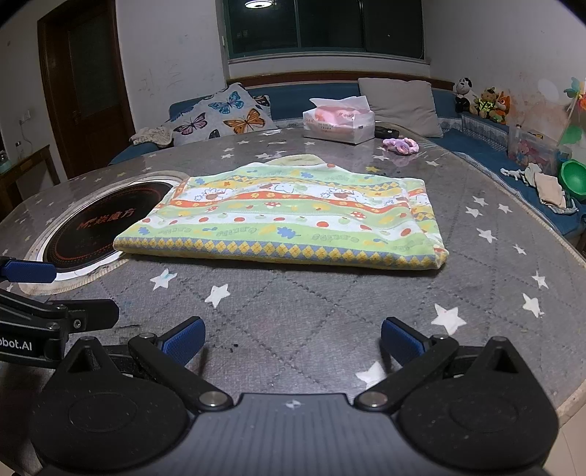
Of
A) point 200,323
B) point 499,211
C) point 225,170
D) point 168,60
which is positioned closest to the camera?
point 200,323

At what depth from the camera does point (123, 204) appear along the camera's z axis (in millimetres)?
363

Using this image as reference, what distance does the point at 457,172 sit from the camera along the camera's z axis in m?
0.350

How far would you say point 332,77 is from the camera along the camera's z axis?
1.889m

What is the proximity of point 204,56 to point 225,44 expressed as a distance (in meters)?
0.413

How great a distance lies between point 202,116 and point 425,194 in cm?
156.2

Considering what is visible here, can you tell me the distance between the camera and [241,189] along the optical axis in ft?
0.957

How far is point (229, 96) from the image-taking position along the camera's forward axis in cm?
148.0

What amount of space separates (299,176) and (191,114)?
1535 mm

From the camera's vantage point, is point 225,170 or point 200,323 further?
point 225,170

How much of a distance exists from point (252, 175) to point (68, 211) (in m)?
0.380

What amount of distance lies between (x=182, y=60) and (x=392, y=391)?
2.200 metres

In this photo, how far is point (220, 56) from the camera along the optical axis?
5.046ft

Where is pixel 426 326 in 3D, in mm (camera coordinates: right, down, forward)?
(86, 47, 156)

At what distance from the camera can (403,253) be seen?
188mm

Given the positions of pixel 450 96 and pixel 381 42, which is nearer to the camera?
pixel 450 96

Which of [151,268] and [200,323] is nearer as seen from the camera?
[200,323]

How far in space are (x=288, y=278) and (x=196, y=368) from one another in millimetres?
94

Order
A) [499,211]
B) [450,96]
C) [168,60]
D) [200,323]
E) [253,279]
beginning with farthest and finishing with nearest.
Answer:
[450,96] > [168,60] > [499,211] > [253,279] > [200,323]

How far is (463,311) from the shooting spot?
0.160 m

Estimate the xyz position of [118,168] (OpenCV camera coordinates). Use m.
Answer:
(-0.417, -0.205, 0.530)

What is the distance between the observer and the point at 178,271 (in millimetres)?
219

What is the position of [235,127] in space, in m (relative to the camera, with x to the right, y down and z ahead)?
(-0.338, -0.739, 1.441)
